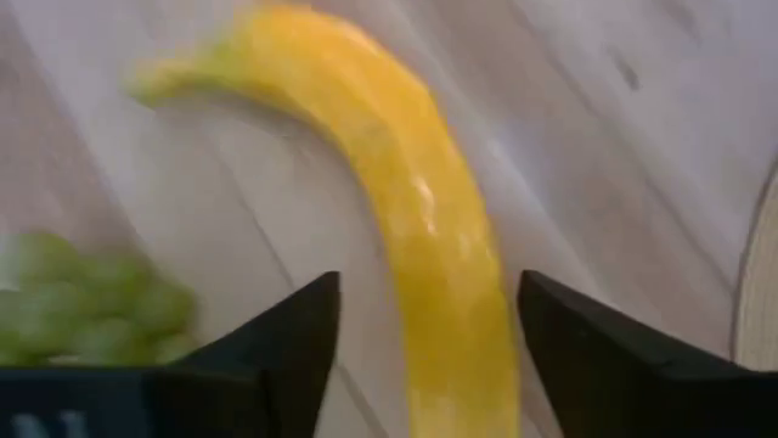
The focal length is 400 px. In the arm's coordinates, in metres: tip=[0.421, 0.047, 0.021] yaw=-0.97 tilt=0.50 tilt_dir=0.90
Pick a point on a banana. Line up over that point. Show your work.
Banana: pixel (419, 245)
Going straight down, the gripper lands at: (430, 286)
Error right in the picture ≈ -0.003 m
Error up in the picture ≈ 0.012 m
Picture right, in the arm's axes = (cos(yaw), sin(yaw)) = (cos(-0.97), sin(-0.97)) = (0.565, -0.825)
Picture up, in the arm's axes = (-sin(yaw), cos(yaw)) = (0.825, 0.565)
Move = error right * picture right + error up * picture up = -0.003 * (0.565, -0.825) + 0.012 * (0.825, 0.565) = (0.008, 0.009) m
Target = tip + move = (0.421, 0.047) + (0.008, 0.009) = (0.429, 0.056) m
Distance to move = sqrt(0.008^2 + 0.009^2) = 0.012 m
Lined up before the move (within 0.02 m)? 0.012 < 0.02, so yes
